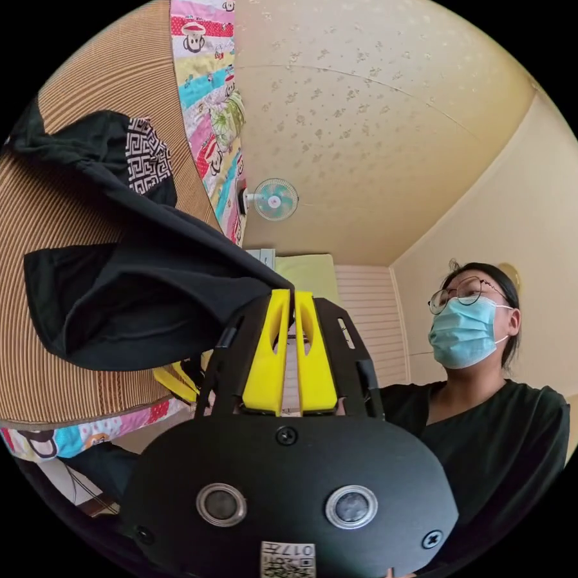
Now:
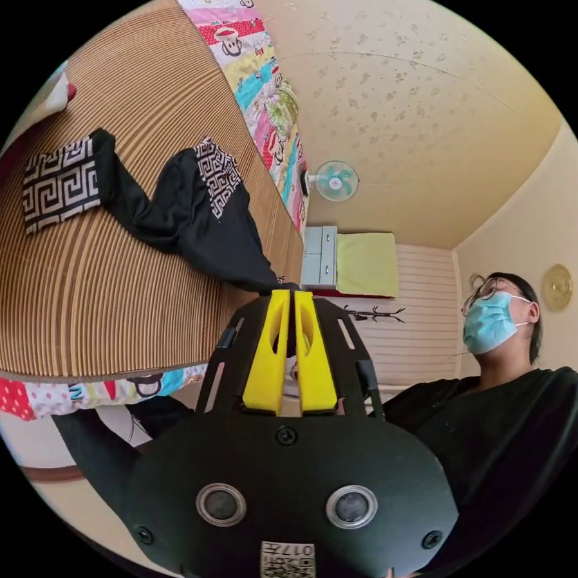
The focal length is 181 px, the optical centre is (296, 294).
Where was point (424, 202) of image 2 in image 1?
[361, 222]
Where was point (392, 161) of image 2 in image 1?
[332, 181]
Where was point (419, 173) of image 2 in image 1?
[358, 193]
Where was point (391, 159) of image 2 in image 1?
[330, 179]
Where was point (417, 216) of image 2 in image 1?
[354, 236]
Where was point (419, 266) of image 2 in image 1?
[358, 285]
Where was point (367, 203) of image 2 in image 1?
[305, 225]
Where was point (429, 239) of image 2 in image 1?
[366, 258]
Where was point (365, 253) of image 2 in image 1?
[304, 275]
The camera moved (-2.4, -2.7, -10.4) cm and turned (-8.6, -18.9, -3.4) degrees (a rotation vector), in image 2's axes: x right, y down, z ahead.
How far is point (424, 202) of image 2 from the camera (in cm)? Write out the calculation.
Match in image 1: (361, 222)
Lens distortion: too large to triangulate
Estimated depth ~ 158.8 cm
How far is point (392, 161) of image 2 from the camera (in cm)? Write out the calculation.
Match in image 1: (332, 181)
Lens distortion: too large to triangulate
Estimated depth ~ 117.8 cm
